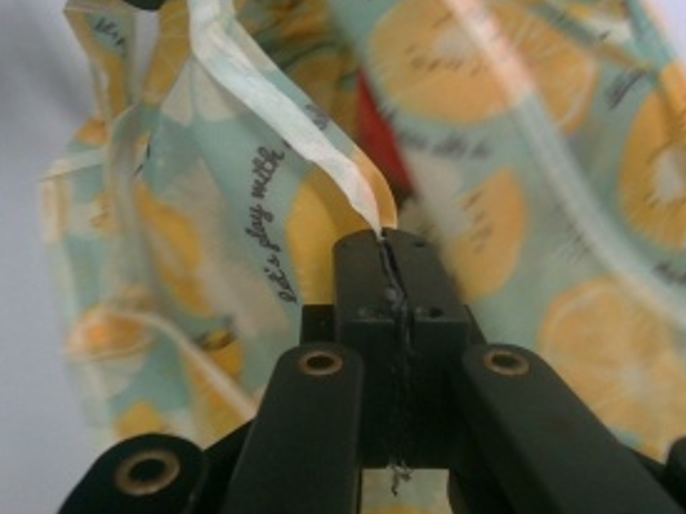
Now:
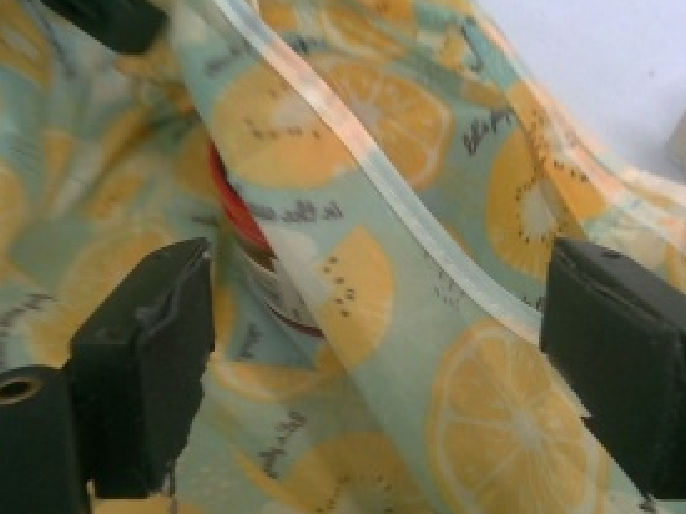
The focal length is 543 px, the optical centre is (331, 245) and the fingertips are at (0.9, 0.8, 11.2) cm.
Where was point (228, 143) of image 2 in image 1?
[384, 70]
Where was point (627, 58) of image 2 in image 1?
out of view
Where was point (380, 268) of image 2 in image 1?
[516, 211]
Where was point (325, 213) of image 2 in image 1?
[474, 150]
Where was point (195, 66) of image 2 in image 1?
out of view
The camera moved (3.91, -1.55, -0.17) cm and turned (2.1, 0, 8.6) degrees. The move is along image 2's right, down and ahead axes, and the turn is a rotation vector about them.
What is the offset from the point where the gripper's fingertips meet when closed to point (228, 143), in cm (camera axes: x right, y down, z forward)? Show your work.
Same point in image 1: (384, 70)
Lens distortion: small
Corrected for the turn = (384, 70) rotated by (-2.1, 0, -8.6) degrees = (358, 86)
Shift in x = 358 - 228 = 130 px
Pixels from centre = 358 - 331 = 27 px
Depth = (focal length * move right - pixels from centre * move ahead) / shift = (543 * 3.91 - 27 * (-0.17)) / 130 = (2123.13 - (-4.59)) / 130 = 2127.72 / 130 = 16.4 cm
Right of the camera = (x - centre x) * depth / focal length = (228 - 331) * 16.4 / 543 = -3.1 cm
Down from the camera = (y - centre y) * depth / focal length = (143 - 245) * 16.4 / 543 = -3.1 cm
From the fingertips = (right, down, depth) - fingertips = (-3.1, -3.1, 16.4) - (0.9, 0.8, 11.2) = (-4.0, -3.9, 5.2) cm
Would the fingertips close on that exact spot? no
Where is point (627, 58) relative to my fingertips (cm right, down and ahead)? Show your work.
Same point in image 1: out of view, so can't triangulate
Estimated depth: about 27.1 cm
Right of the camera = (x - centre x) * depth / focal length = (627 - 331) * 27.1 / 543 = 14.8 cm
Down from the camera = (y - centre y) * depth / focal length = (58 - 245) * 27.1 / 543 = -9.3 cm
From the fingertips = (right, down, depth) - fingertips = (14.8, -9.3, 27.1) - (0.9, 0.8, 11.2) = (13.9, -10.1, 15.9) cm
Would the fingertips close on that exact spot? no
